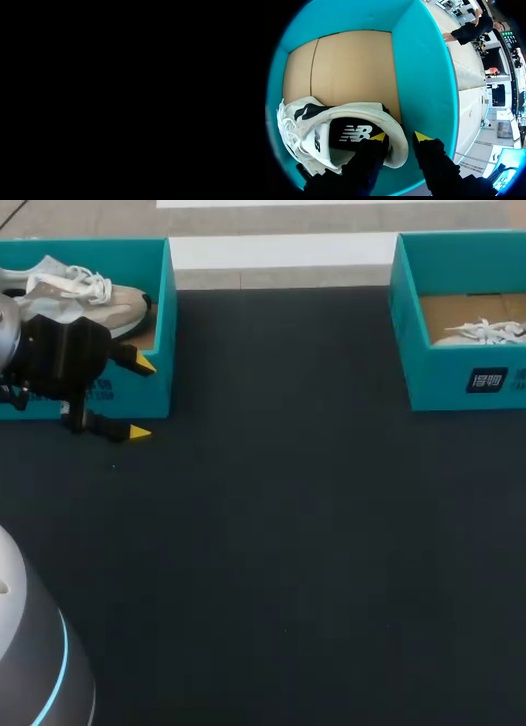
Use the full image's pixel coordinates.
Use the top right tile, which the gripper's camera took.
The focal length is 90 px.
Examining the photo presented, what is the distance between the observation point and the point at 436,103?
0.352 feet

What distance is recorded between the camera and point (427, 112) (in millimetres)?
124

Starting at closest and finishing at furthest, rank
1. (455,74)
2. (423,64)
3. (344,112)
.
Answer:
(344,112)
(423,64)
(455,74)

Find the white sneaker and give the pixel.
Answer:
[318, 118]

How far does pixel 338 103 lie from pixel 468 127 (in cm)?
336.3

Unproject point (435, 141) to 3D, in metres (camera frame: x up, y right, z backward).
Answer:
(-0.045, 0.037, -0.080)

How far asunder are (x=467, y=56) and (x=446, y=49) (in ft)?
12.92

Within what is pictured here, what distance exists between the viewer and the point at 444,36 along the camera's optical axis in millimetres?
1172

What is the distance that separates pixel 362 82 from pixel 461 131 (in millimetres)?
2718

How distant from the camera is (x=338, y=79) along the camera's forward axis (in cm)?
13.8

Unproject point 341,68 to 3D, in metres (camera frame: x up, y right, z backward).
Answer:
(0.068, -0.125, -0.139)

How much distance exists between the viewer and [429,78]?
11.0 centimetres

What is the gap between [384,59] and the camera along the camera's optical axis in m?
0.18

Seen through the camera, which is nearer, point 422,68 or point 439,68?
point 439,68

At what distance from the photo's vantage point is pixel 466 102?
79.52 inches

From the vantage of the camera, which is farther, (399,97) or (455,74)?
(455,74)

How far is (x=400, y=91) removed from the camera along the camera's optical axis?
0.19m

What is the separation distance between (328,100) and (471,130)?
4123 mm
